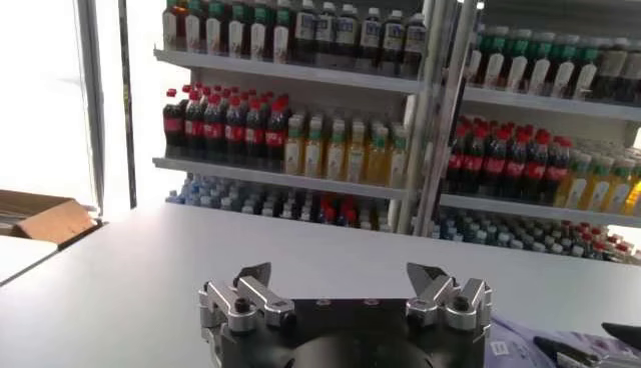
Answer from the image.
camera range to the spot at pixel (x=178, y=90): 47.0in
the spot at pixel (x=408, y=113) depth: 54.6in
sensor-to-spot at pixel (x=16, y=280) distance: 14.7in
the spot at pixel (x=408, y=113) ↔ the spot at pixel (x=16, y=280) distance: 51.3in
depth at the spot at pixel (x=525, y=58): 41.7in
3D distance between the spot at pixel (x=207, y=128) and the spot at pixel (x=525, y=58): 42.4in
